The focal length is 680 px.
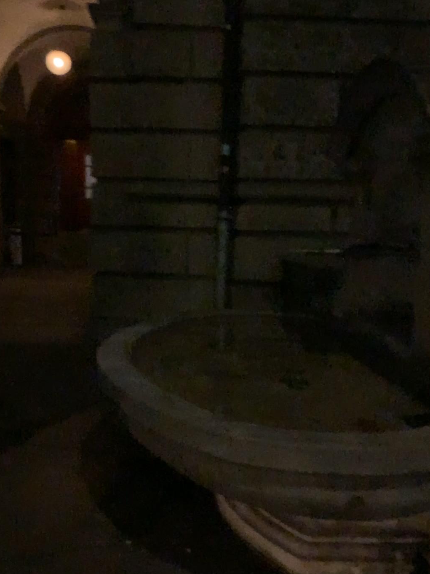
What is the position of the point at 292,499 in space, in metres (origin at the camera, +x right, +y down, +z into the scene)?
(0.26, 0.70, 2.21)

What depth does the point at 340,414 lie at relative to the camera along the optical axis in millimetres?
4166

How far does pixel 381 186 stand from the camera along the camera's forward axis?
12.6 feet

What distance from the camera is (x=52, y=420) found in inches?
186

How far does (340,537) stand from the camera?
2.79m

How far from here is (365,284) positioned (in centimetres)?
403

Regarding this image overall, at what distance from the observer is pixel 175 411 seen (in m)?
2.38

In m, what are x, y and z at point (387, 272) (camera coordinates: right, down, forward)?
(0.92, -0.08, 3.64)

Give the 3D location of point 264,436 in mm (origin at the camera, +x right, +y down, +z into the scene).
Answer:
(155, 471, 2119)

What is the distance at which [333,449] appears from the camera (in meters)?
2.04

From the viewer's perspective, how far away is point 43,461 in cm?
392

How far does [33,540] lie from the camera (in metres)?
2.96
